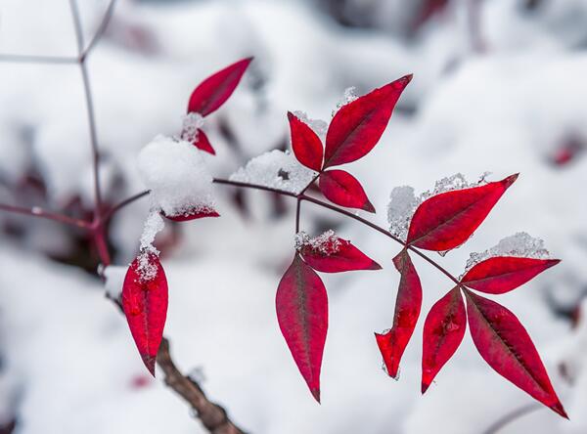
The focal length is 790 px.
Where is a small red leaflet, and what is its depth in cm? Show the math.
Pixel: (302, 320)
Edges: (296, 253), (316, 400)
Apparent span = sqrt((316 - 296)**2 + (400 - 253)**2) = 148 px
Real span ~ 4.3 cm
Distance from the camera = focal length * real span / apparent span = 790 * 4.3 / 148 = 23.0 cm
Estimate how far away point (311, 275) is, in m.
0.23
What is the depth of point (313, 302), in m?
0.23
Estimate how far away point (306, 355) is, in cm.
22.5
